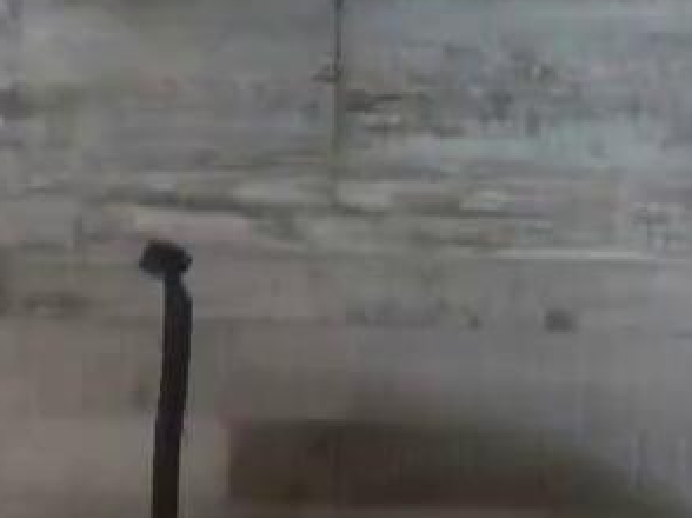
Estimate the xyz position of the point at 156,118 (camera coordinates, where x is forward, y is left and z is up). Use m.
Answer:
(0.983, 0.132, 0.097)

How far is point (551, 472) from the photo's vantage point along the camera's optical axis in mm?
953

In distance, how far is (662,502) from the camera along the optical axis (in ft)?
3.107

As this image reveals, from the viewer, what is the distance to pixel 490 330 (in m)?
0.960

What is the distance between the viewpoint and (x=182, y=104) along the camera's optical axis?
0.983 metres

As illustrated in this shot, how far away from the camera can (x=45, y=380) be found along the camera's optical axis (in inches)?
38.60

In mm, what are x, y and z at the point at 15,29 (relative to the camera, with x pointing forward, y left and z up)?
(994, 232, 161)

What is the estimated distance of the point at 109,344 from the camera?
3.210 feet

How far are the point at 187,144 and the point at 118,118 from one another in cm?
5.2

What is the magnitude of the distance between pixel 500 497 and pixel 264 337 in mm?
192

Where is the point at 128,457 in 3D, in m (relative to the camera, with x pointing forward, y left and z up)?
(0.974, 0.149, -0.136)

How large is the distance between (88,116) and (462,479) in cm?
35.9

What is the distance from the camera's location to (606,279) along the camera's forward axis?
3.136ft

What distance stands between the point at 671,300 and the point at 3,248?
0.459 metres

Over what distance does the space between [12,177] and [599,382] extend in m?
0.427

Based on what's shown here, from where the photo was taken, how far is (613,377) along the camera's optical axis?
3.124 ft

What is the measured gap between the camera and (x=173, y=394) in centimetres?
97.3

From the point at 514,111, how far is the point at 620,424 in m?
0.222
